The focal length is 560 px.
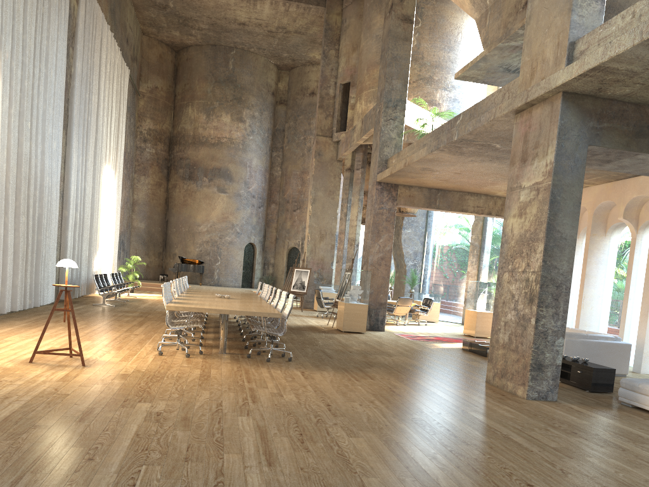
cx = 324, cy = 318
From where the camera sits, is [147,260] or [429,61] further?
[147,260]

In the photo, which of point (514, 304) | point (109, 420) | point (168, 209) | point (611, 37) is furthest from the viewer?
point (168, 209)

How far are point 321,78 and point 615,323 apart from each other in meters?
26.5

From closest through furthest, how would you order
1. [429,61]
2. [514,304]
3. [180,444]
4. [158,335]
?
[180,444], [514,304], [158,335], [429,61]

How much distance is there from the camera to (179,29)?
2463cm

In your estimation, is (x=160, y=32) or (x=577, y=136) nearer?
(x=577, y=136)

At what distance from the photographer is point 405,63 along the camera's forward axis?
46.5 feet

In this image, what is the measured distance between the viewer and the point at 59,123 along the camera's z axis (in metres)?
13.5

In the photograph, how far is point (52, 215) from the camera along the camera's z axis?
43.8 ft

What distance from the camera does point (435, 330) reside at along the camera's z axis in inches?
656

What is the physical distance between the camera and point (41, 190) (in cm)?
1236

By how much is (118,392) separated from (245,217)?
2244 centimetres

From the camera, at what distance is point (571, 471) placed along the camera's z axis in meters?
4.38

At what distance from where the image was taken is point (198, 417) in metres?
4.99

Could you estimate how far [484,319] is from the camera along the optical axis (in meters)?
15.2

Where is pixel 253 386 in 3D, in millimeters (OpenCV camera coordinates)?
(-825, 789, 6503)

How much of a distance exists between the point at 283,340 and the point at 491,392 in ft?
15.4

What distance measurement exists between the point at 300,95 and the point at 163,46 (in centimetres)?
677

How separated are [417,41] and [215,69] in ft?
40.8

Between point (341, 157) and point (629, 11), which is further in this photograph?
point (341, 157)

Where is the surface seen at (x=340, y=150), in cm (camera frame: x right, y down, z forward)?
(59, -618, 2047)

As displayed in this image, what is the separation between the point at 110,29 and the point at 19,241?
37.6 feet

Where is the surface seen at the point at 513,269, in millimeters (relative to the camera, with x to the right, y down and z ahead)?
(2599, -684, 7676)
